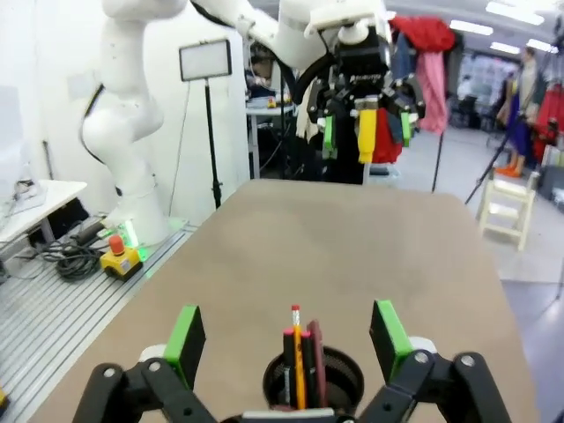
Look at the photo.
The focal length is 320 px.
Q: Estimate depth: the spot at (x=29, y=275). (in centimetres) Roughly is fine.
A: 72
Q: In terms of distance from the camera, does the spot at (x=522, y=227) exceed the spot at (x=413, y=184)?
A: No.
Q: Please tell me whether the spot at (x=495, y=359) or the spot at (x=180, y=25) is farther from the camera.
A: spot at (x=180, y=25)
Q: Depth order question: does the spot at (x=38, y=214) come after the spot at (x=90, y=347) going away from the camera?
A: Yes.
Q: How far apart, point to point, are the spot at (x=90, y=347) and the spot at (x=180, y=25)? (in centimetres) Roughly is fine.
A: 167
